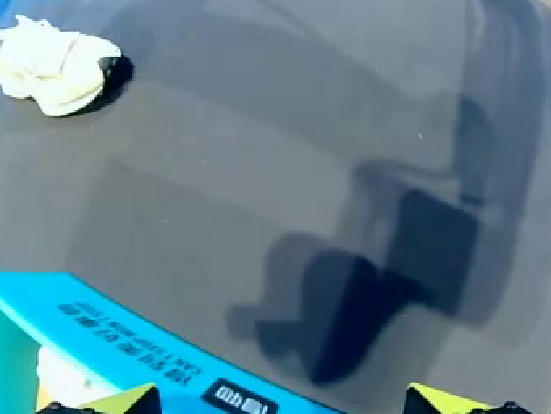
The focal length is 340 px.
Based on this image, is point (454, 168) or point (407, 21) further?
point (407, 21)

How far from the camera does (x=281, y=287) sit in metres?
0.31

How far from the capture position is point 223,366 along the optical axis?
290mm

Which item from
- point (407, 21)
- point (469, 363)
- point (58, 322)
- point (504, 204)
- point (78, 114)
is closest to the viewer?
point (58, 322)

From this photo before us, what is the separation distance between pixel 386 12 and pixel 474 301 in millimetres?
351

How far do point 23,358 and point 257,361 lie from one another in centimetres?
28.2

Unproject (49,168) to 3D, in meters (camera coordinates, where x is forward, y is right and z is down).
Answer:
(0.379, -0.296, -0.061)

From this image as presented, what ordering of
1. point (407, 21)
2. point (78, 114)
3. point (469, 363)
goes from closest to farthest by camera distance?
1. point (469, 363)
2. point (407, 21)
3. point (78, 114)

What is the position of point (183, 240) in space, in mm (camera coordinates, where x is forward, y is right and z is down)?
(334, -93, 32)

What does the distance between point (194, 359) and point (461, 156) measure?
1.084 ft

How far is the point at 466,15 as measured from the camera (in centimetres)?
35.3

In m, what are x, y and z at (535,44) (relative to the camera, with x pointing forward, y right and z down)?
(0.335, 0.354, -0.247)

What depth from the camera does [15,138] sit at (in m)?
0.40

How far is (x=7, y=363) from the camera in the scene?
263 millimetres

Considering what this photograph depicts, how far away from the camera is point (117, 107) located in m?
0.38

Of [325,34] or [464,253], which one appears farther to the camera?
[325,34]

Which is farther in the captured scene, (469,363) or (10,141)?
(10,141)

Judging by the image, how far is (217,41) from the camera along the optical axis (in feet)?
1.25

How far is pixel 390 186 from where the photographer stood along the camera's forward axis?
320 millimetres

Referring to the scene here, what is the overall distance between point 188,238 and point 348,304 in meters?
0.17

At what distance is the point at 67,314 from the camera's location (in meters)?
0.24

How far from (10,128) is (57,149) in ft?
0.46

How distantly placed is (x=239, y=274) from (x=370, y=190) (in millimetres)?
150
